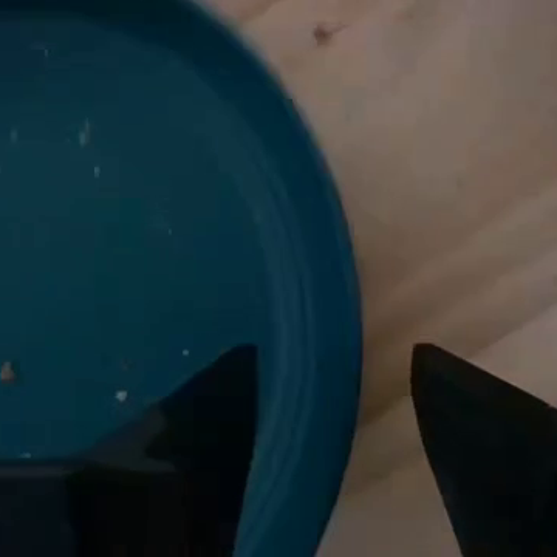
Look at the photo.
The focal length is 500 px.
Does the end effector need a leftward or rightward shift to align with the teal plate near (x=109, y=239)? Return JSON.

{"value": "left"}

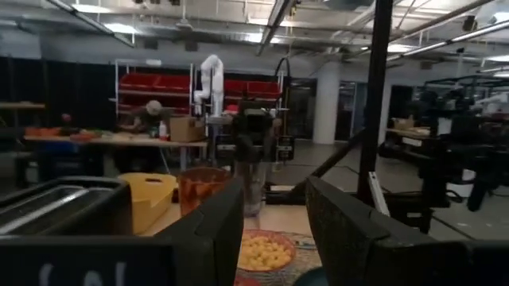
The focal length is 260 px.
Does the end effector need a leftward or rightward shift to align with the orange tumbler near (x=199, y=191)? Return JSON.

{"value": "left"}

